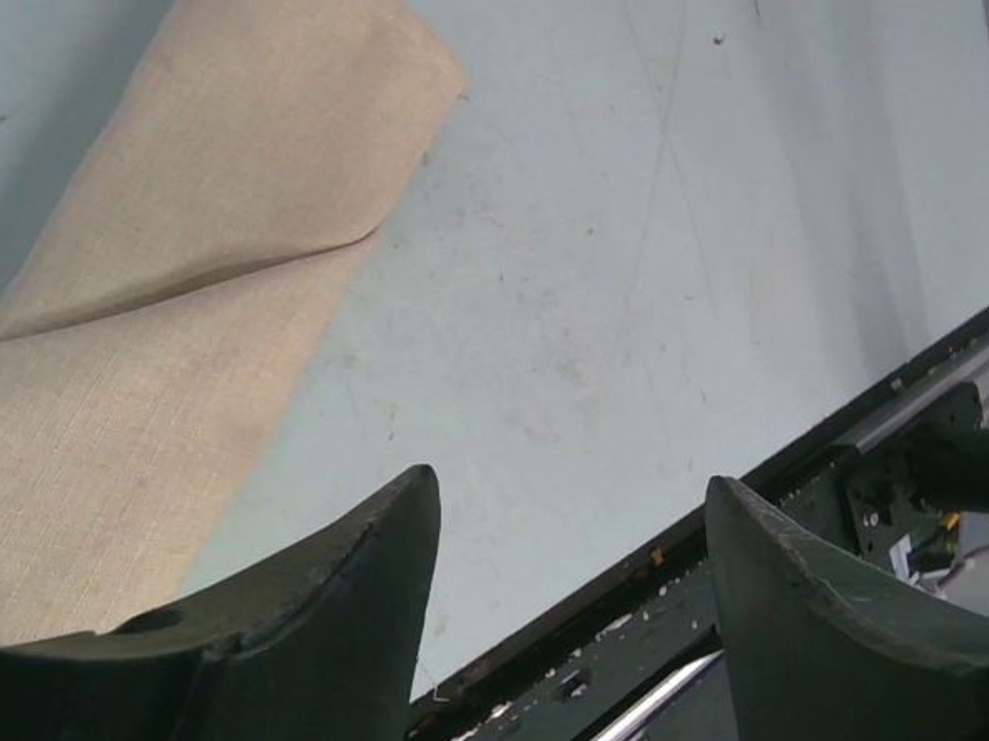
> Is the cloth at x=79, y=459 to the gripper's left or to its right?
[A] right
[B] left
B
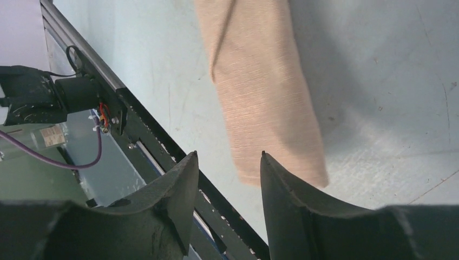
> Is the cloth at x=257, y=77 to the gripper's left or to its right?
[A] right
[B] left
A
